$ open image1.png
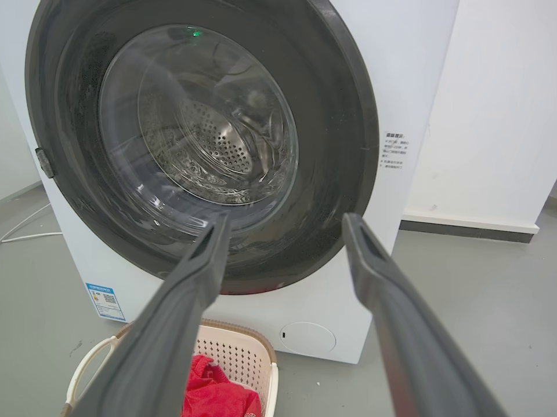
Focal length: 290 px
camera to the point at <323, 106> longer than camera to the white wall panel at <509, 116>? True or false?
false
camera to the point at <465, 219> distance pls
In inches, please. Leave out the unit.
40.1
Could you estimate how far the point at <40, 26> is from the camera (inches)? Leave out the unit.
13.6
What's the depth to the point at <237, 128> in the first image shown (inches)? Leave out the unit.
16.9
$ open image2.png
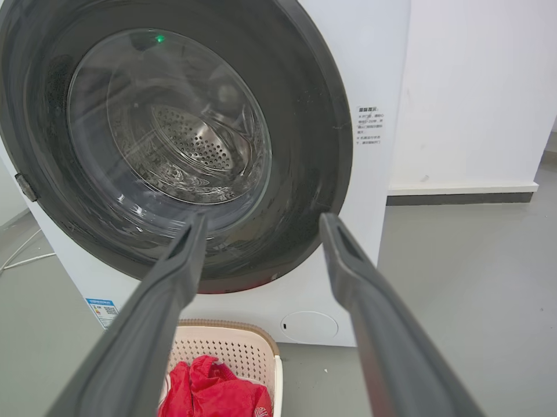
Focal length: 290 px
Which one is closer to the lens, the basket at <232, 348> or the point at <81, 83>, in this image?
point at <81, 83>
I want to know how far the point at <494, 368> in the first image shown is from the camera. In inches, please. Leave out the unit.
24.1
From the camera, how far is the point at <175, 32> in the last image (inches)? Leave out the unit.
12.1
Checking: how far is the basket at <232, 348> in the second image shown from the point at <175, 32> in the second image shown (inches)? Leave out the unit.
21.0
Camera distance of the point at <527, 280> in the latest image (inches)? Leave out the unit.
29.2
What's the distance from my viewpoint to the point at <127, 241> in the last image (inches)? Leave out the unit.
18.4
